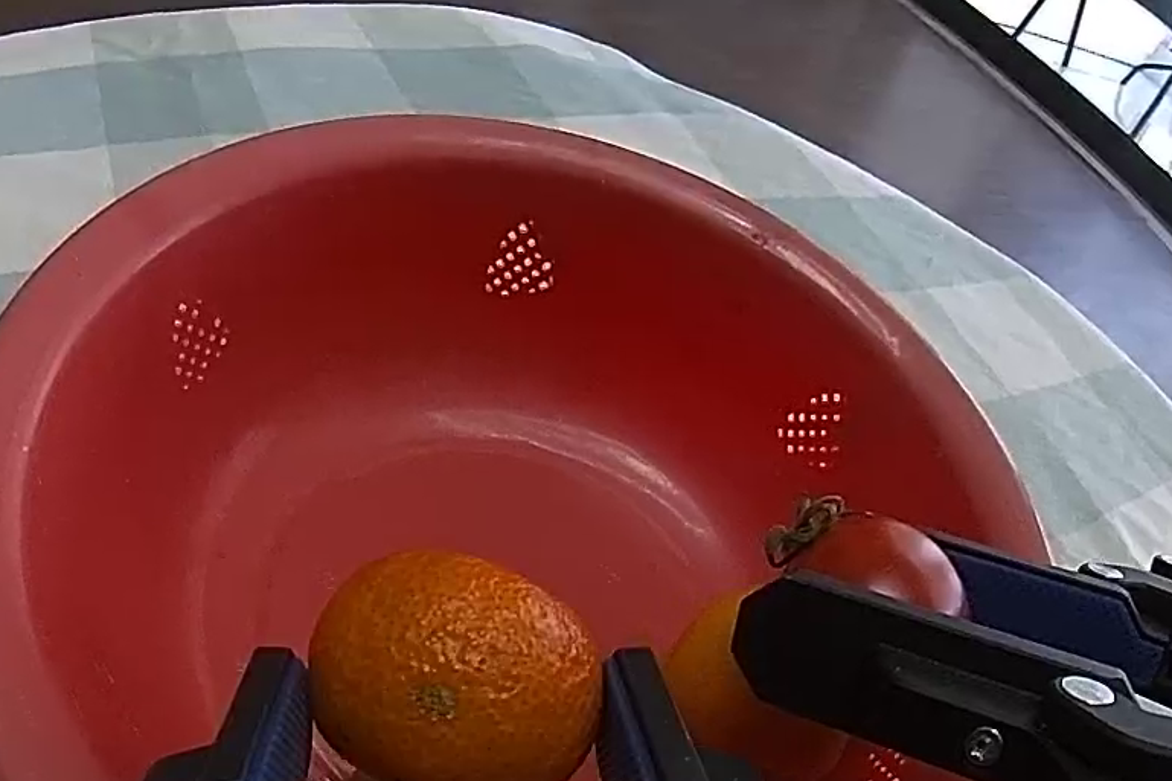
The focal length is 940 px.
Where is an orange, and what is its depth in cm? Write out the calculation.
Position in the image: (450, 674)
Opposite edges: (320, 617), (590, 741)
Span in the image = √((590 − 320)² + (741 − 617)²) = 297 px
Real span ≈ 3.6 cm
Depth = focal length × real span ÷ span in the image = 940 × 3.6 ÷ 297 = 11.4 cm
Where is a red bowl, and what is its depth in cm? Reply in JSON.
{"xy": [340, 345], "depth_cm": 20.9}
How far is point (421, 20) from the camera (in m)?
0.37
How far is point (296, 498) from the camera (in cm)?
20.0
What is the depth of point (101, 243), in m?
0.16
